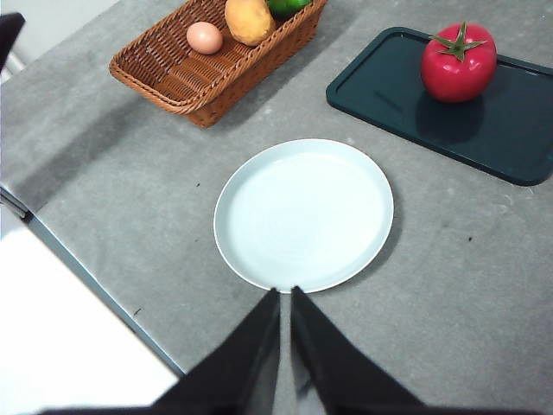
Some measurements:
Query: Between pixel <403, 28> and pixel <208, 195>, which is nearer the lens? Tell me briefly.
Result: It looks like pixel <208, 195> is nearer.
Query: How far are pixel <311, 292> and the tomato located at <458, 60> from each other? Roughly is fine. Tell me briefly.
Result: Around 276 millimetres.
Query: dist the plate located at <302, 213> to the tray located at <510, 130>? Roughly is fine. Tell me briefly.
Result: That's roughly 235 millimetres.
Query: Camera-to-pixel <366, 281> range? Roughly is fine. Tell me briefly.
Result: Approximately 360 millimetres.
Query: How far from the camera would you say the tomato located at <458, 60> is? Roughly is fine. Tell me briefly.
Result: About 397 millimetres from the camera.
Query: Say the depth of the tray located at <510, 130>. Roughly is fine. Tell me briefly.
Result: Its depth is about 412 millimetres.
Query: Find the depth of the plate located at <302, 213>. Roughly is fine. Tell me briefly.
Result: Depth: 411 millimetres.
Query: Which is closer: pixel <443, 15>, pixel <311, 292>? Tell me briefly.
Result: Pixel <311, 292> is closest.
